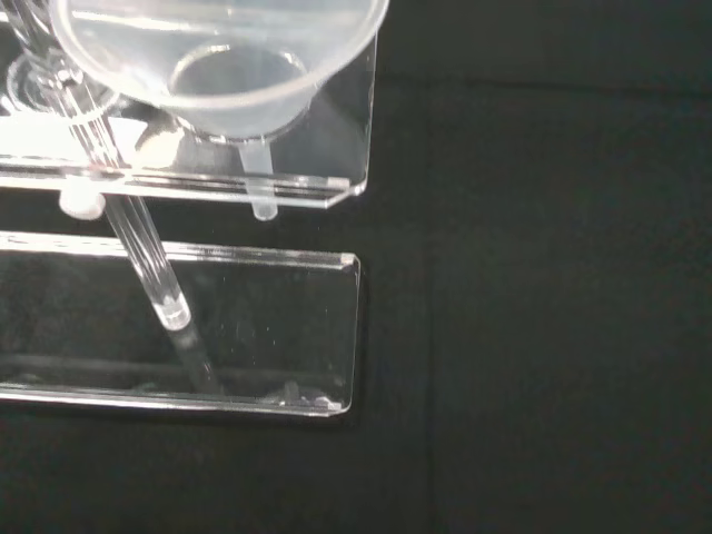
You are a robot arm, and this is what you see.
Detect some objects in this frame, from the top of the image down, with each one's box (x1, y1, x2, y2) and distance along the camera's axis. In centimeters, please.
clear plastic funnel: [51, 0, 388, 139], 22.3 cm
clear acrylic rack: [0, 0, 387, 417], 21.4 cm

